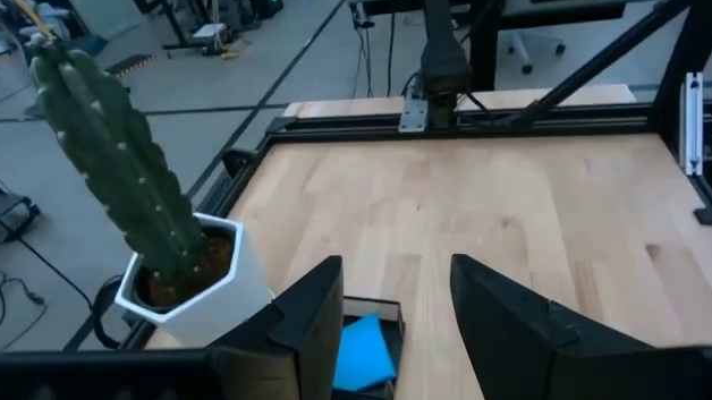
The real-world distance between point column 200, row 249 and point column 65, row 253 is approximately 86.1 in.
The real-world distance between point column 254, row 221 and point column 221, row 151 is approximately 82.2 in.
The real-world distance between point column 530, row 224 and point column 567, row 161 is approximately 6.5 in.
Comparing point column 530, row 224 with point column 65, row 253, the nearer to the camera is point column 530, row 224.
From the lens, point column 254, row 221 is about 25.1 in away.
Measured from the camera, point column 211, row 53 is 166.5 in away.
